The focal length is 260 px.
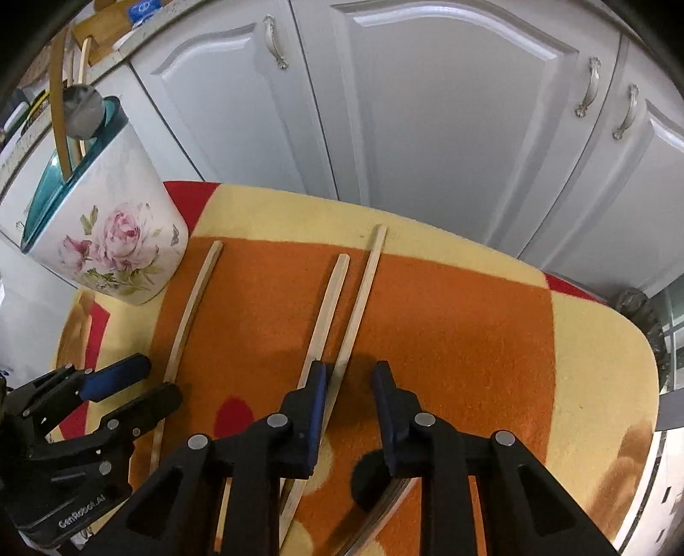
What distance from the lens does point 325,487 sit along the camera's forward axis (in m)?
0.107

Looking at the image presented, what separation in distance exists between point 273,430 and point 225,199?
19.6 centimetres

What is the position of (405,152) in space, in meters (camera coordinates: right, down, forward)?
(0.106, -0.265, 0.401)

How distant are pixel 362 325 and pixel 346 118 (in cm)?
40.3

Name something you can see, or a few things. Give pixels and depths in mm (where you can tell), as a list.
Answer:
- white floral holder [111, 240]
- single chopstick [193, 308]: 153 mm
- metal spoon [81, 111]

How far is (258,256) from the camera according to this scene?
0.165 meters

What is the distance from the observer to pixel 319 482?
0.108 metres

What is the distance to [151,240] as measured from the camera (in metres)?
0.141

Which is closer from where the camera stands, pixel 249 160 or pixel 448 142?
pixel 448 142

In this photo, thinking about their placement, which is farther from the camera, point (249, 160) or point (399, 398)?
point (249, 160)

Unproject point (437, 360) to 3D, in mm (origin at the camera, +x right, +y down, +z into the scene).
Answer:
(47, 29, 125)

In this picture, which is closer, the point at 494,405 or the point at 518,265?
the point at 494,405

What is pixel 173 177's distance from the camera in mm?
569

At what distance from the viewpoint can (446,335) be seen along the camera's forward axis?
12.8 cm

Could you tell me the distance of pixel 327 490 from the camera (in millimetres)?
106

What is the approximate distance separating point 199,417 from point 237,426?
0.091 feet

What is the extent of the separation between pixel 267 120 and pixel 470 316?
51.8cm

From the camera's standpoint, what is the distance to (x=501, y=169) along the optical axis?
34.1 centimetres
